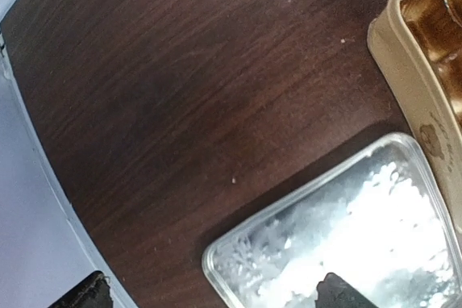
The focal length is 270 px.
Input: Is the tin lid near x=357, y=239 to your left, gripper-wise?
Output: no
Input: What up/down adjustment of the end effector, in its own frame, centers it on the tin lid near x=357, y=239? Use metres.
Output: 0.045 metres down
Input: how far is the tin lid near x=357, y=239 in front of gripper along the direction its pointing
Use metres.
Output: 0.070 metres
